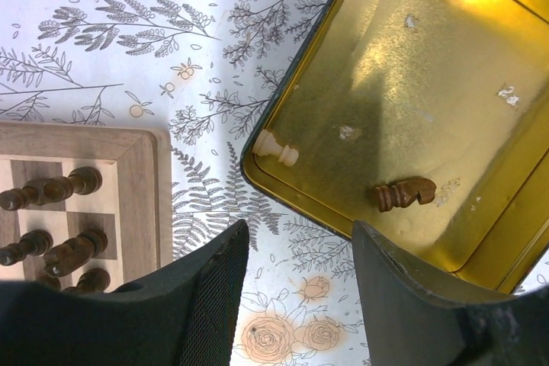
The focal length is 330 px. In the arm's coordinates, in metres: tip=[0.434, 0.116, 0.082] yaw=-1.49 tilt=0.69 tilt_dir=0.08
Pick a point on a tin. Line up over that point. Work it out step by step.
Tin: at (464, 85)
Where the gripper would land: (301, 206)
Offset right in the image ≈ 0.105 m
Offset up in the image ≈ 0.071 m
Image right, in the arm's axes = (cos(yaw), sin(yaw)) = (cos(-1.49), sin(-1.49)) = (0.081, -0.997)
Image up, in the arm's axes = (-sin(yaw), cos(yaw)) = (0.997, 0.081)
Move = offset right · image right + offset up · image up = 0.105 · (0.081, -0.997) + 0.071 · (0.997, 0.081) = (0.079, -0.099) m
New position = tip + move = (0.434, 0.116) + (0.079, -0.099) = (0.513, 0.017) m
Distance to move = √(0.079² + (-0.099)²) = 0.127 m
Lined up before the move (within 0.02 m)? 0.127 ≥ 0.02, so no
